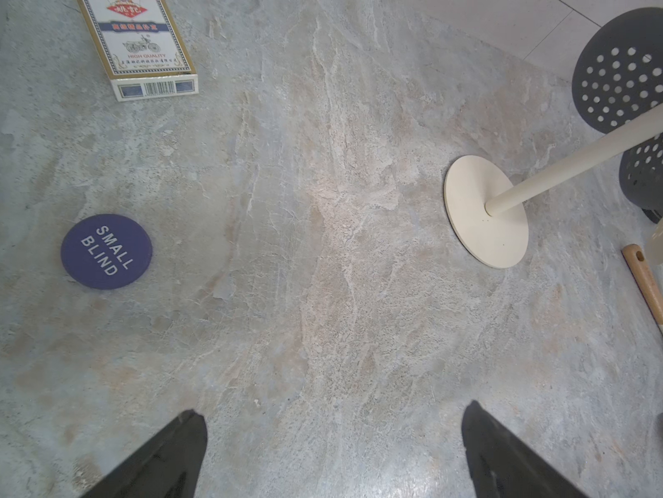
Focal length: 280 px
Operator: How far is the spot at (285,196) from me, looking through this camera, in metres?
Robot: 0.244m
Operator: Need the farther of the spot at (425,384) and the purple disc located at (106,251) from the camera.
Robot: the spot at (425,384)
Operator: How far does the spot at (285,196) sit from the purple disc located at (106,251), in metres?
Robot: 0.129m
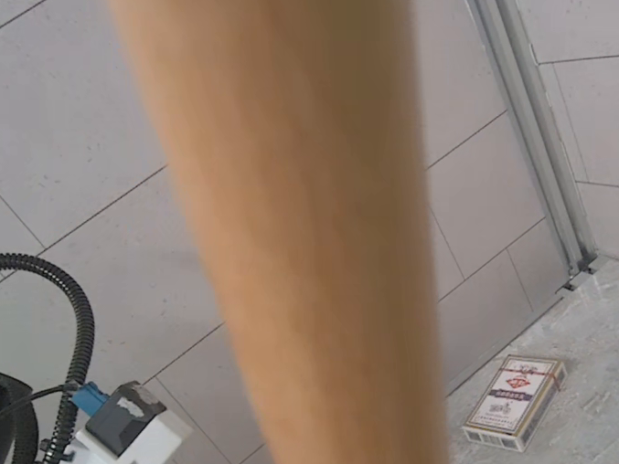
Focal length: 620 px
Operator: How far is the spot at (497,158) from me, looking through this camera, in metres?
Robot: 0.646m
Operator: How far does the spot at (74,158) sit from the spot at (497,158), in metres?
Robot: 0.392m
